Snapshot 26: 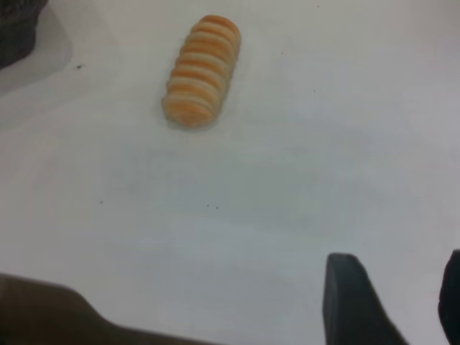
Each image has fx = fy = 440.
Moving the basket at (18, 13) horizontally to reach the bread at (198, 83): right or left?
right
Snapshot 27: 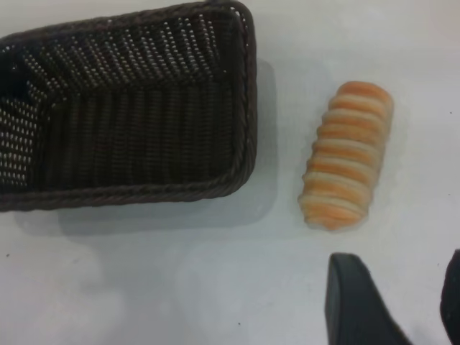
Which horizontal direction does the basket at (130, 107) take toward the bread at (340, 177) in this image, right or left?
right
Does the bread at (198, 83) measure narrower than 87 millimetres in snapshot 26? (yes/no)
Yes.
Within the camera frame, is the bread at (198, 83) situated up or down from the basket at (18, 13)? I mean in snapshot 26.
down
